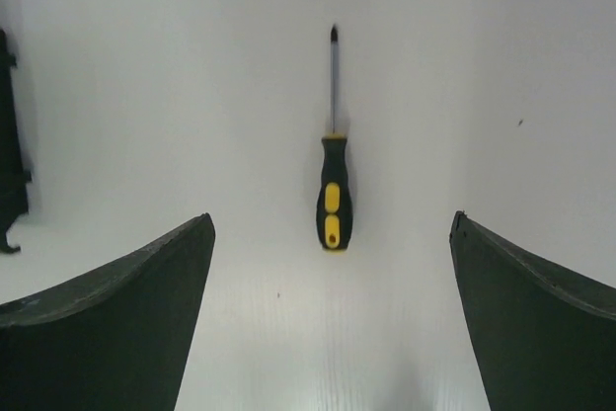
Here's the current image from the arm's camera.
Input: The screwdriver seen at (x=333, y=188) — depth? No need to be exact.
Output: 29 cm.
